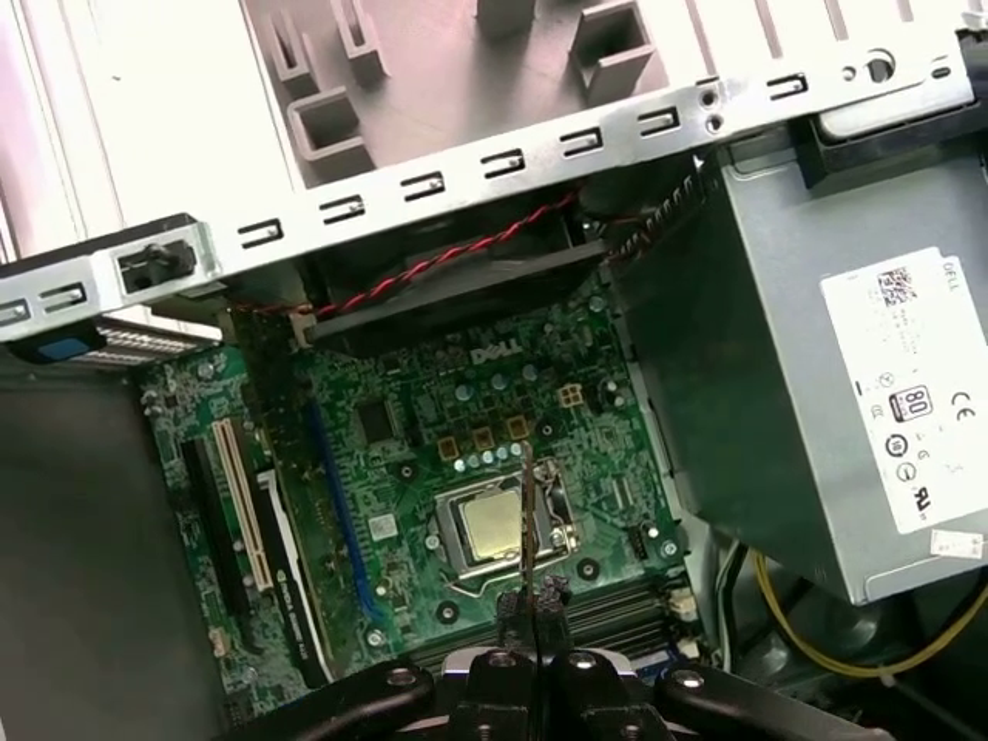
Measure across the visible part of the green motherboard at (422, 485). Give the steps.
Actual size ≈ 24.4 cm
Edge pixels: (180, 523), (651, 451)
Size in the image = √((651 - 180)² + (523 - 451)²) = 476 px
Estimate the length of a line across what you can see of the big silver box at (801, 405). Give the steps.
Actual size ≈ 12.3 cm
Edge pixels: (798, 570), (807, 190)
Size in the image = √((807 - 798)² + (570 - 190)²) = 380 px
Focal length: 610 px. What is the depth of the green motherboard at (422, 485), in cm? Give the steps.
Depth = focal length × actual size / size in the image = 610 × 24.4 / 476 = 31.3 cm
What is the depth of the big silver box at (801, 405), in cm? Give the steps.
Depth = focal length × actual size / size in the image = 610 × 12.3 / 380 = 19.7 cm
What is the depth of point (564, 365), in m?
0.318
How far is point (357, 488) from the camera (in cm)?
31.3
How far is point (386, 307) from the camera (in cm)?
17.3
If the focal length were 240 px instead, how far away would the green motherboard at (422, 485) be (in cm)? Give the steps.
Depth = focal length × actual size / size in the image = 240 × 24.4 / 476 = 12.3 cm
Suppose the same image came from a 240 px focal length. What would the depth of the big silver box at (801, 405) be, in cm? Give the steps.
Depth = focal length × actual size / size in the image = 240 × 12.3 / 380 = 7.8 cm
